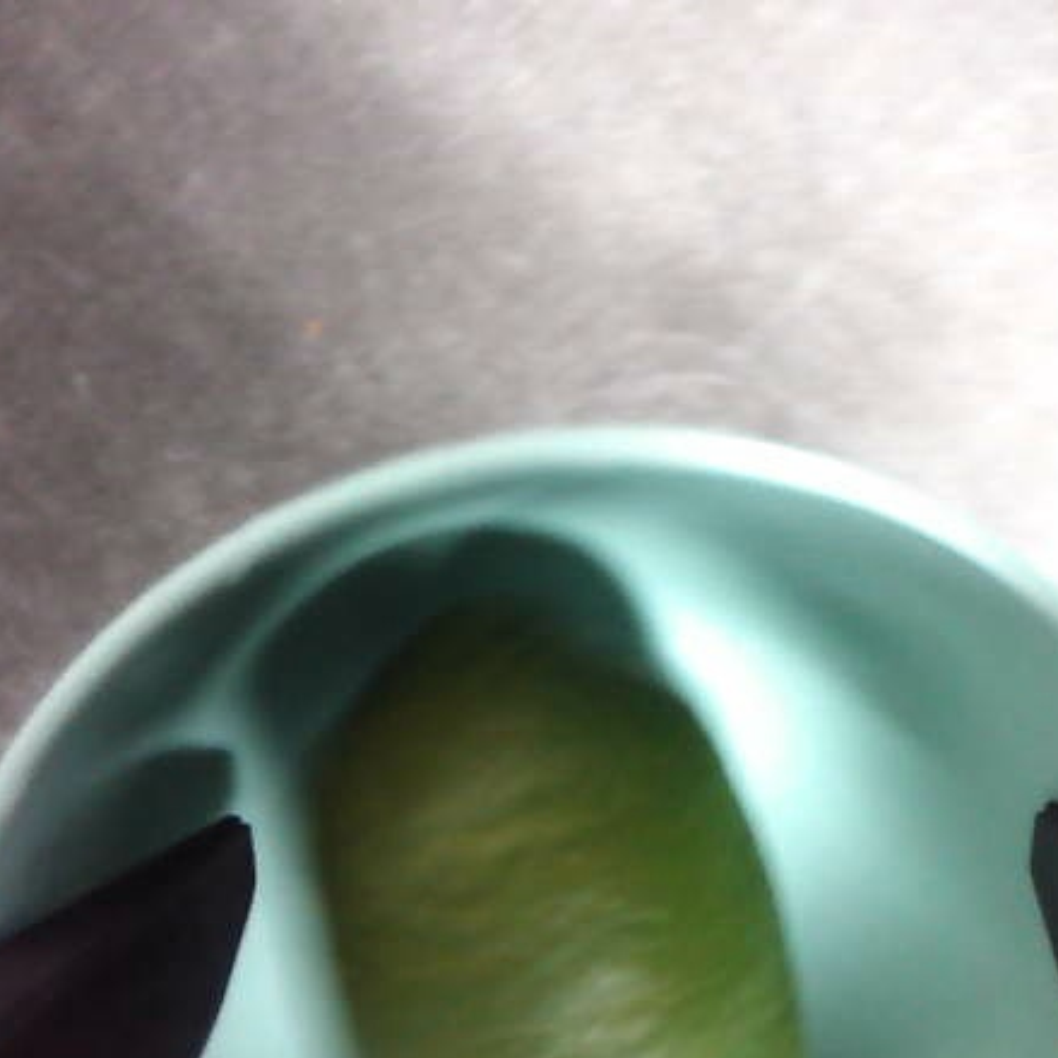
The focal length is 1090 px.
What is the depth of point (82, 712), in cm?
10.7
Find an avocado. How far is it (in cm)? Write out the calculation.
Location: (561, 941)
Edge pixels: (330, 926), (762, 867)
Span in pixels = √((762 - 330)² + (926 - 867)²) = 436 px
Real span ≈ 4.7 cm
Distance = focal length × real span / span in pixels = 1090 × 4.7 / 436 = 11.8 cm
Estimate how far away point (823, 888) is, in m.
0.16
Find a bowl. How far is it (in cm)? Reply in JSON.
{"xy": [919, 724], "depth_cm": 14.7}
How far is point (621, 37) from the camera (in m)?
0.14
